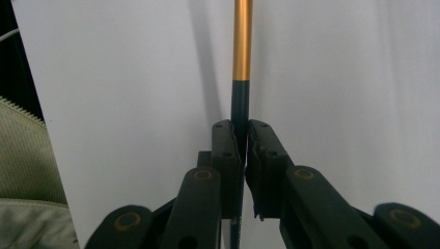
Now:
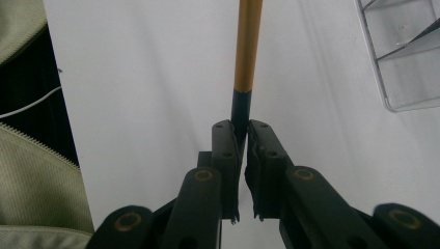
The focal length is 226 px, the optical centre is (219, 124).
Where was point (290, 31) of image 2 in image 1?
out of view
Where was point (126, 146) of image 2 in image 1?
[109, 111]
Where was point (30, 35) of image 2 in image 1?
out of view
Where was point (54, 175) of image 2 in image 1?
[27, 139]
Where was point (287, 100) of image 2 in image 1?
[329, 63]
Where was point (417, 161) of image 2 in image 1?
out of view
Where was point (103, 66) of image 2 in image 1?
out of view
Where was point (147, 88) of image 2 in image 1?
[138, 34]
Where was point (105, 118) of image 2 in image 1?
[81, 72]
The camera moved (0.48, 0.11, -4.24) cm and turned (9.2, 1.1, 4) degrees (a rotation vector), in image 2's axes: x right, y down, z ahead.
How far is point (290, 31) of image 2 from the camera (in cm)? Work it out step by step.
Same point in image 1: out of view, so can't triangulate
Estimated depth ≈ 17.7 cm
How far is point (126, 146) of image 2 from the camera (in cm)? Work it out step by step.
Same point in image 1: (109, 111)
Lens distortion: small
Corrected for the turn = (109, 111) rotated by (-9.2, -1.1, -4) degrees = (103, 155)
Disparity in x = 103 − 126 = -23 px
Pixels from centre = 103 − 219 = -116 px
Depth = (focal length × move right − pixels from centre × move ahead) / disparity = (226 × 0.48 − (-116) × (-4.24)) / (-23) = (108.48 − 491.84) / (-23) = -383.36 / (-23) = 16.7 cm
